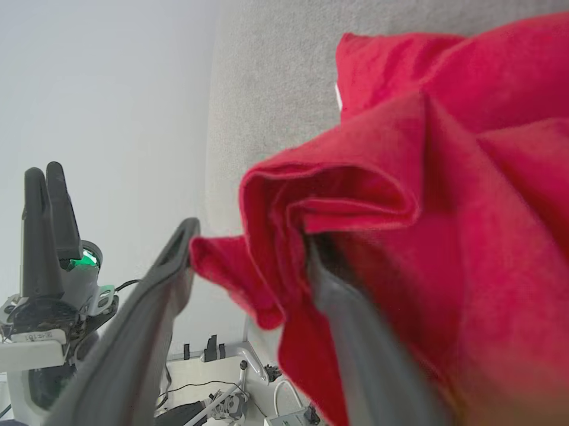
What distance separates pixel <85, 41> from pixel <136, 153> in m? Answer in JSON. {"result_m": 0.238}
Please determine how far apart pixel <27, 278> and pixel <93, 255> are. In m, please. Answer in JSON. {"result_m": 0.094}
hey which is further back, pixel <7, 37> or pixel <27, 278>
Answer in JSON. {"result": "pixel <7, 37>"}
